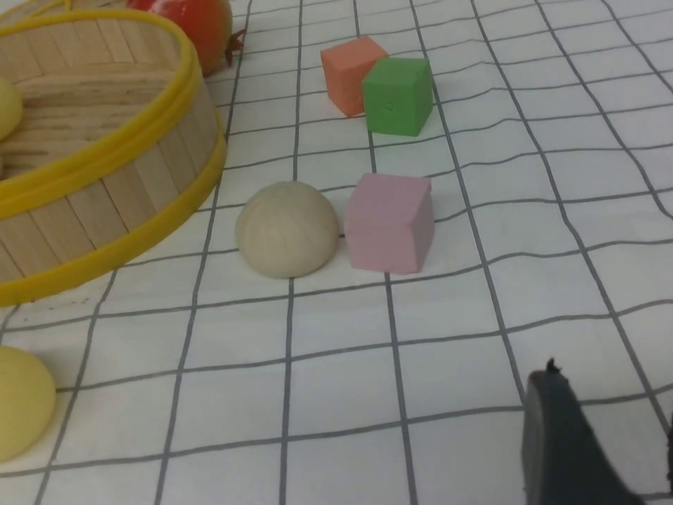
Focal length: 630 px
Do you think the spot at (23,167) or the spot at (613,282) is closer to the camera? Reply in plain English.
The spot at (613,282) is closest.
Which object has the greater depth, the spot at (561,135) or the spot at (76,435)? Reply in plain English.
My answer is the spot at (561,135).
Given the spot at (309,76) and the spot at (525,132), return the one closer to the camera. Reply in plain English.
I'd say the spot at (525,132).
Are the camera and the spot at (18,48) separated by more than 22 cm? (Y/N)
Y
